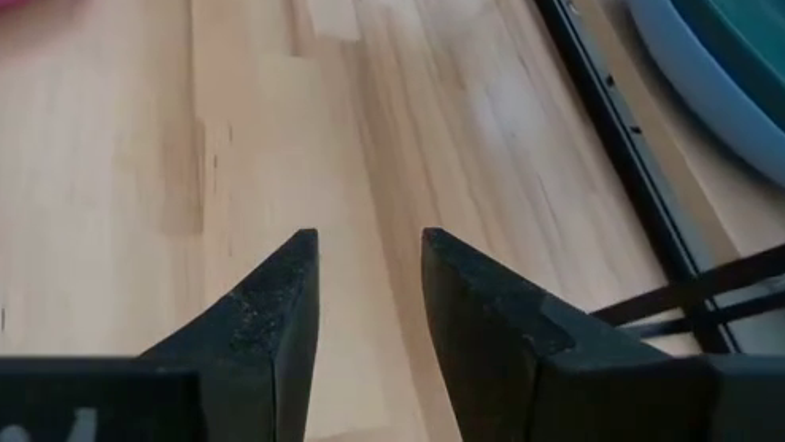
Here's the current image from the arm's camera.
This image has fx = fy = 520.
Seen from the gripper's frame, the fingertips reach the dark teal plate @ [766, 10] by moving 25 centimeters to the right, 3 centimeters up and 22 centimeters forward.
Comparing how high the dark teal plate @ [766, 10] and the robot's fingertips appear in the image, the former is higher.
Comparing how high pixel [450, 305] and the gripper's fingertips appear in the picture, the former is lower.
